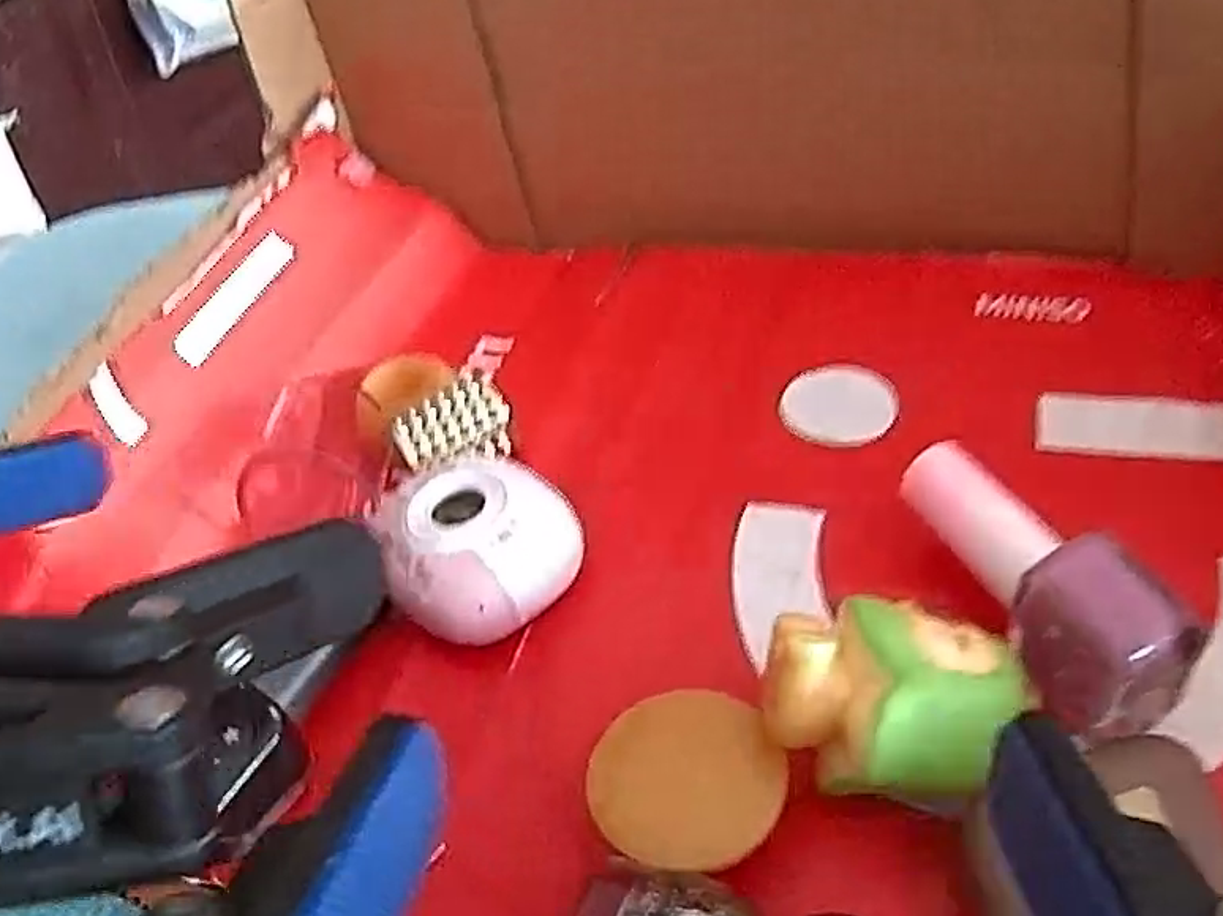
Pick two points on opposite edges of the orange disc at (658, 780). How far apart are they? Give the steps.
Physical size ≈ 3.8 cm
Edges: (585, 780), (789, 780)
Size in pixels = 789 - 585 = 204 px
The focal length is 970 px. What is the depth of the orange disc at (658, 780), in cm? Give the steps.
Distance from the camera = focal length · physical size / size in pixels = 970 · 3.8 / 204 = 18.1 cm
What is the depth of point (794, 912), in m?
0.169
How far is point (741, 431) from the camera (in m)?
0.265
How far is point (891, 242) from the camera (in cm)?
31.4
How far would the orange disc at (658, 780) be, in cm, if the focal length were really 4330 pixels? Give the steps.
Distance from the camera = focal length · physical size / size in pixels = 4330 · 3.8 / 204 = 80.7 cm
